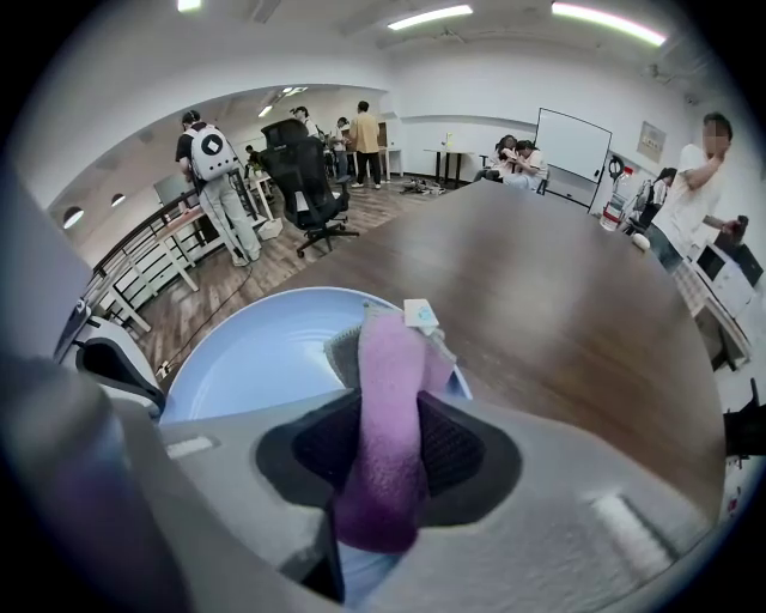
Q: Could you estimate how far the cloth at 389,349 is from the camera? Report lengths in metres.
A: 0.106 m
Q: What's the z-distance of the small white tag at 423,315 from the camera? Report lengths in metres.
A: 0.116 m
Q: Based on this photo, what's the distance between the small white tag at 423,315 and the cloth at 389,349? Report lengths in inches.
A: 1.2 in
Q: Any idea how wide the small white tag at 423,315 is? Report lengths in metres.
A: 0.020 m
